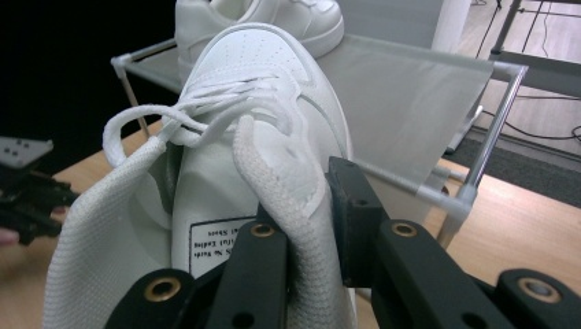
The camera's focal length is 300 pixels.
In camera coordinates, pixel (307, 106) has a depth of 14cm.
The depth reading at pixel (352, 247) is 8cm.
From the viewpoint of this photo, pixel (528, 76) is 141cm away.
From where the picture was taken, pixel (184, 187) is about 12cm away.
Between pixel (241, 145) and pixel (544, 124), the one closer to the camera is pixel (241, 145).
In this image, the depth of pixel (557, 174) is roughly 134cm.
